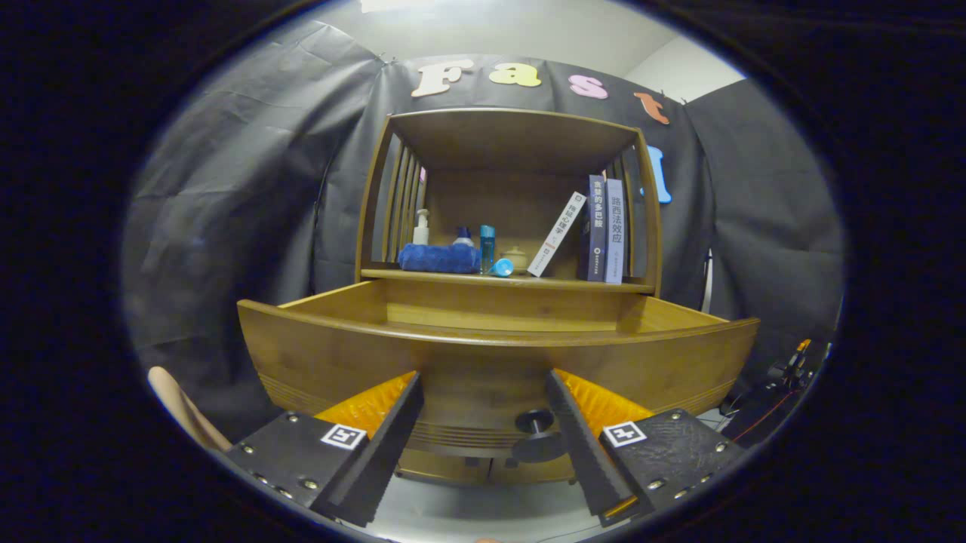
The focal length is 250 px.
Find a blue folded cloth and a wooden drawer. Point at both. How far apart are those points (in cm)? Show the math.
Blue folded cloth: pixel (439, 258), depth ≈ 48.1 cm
Wooden drawer: pixel (339, 354), depth ≈ 13.9 cm
Offset across the image ≈ 11.0 cm
Depth offset = 48.1 − 13.9 = 34.2 cm
Straight-line distance = √(offset across the image² + depth offset²) = √(11.0² + 34.2²) = 35.9 cm
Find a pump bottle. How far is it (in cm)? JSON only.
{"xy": [421, 225], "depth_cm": 64.4}
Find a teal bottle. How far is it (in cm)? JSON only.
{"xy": [487, 247], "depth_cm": 64.8}
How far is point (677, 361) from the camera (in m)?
0.144
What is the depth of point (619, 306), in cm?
46.8
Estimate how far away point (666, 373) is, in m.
0.144
